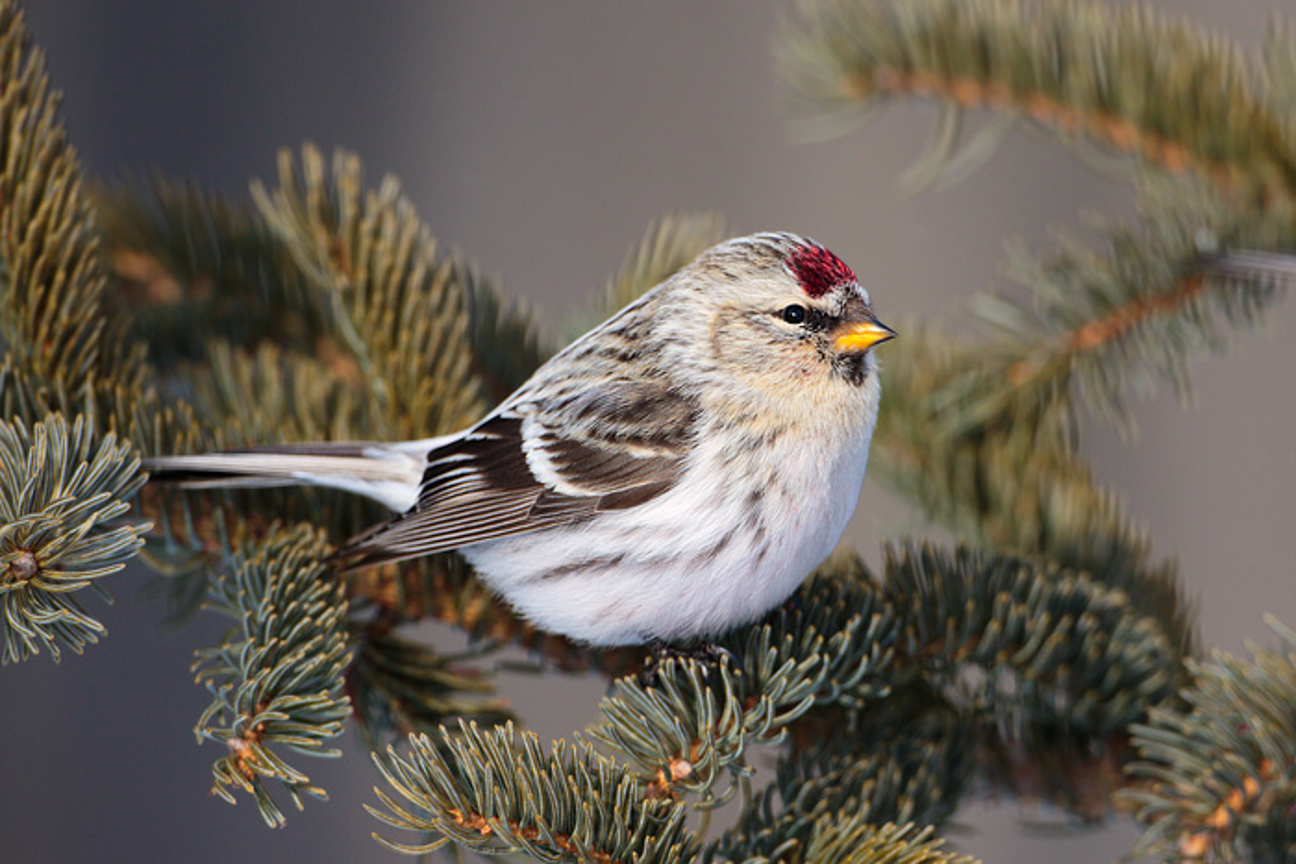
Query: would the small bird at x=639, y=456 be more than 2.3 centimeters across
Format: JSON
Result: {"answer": true}
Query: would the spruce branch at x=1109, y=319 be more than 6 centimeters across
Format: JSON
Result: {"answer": false}
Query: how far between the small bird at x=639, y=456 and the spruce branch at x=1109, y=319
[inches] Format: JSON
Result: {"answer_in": 3}
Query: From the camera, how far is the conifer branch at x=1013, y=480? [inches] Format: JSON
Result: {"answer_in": 13}
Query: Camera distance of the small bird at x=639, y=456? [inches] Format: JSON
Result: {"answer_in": 12}
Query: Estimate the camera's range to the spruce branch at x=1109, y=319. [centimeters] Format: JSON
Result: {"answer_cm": 32}
